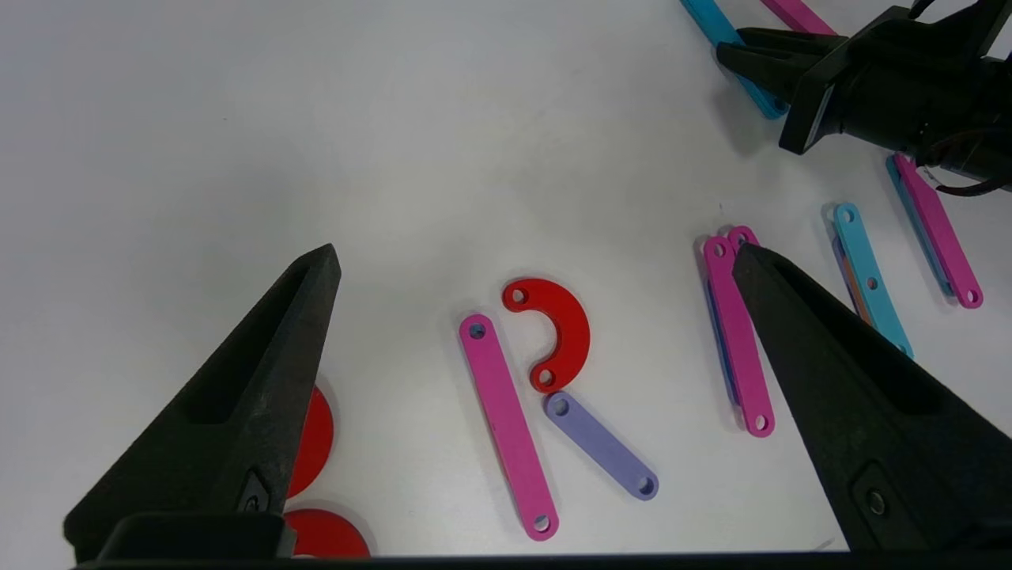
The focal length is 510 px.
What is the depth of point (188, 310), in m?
0.27
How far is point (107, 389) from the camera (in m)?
0.26
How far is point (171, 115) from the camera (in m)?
0.28
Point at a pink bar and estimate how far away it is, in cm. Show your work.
Location: (483, 351)
Endpoints: (471, 315), (546, 539)
Span in pixels = sqrt((546 - 471)**2 + (539 - 315)**2) = 236 px
True span ~ 13.3 cm
Distance from the camera = focal length * true span / span in pixels = 510 * 13.3 / 236 = 28.7 cm
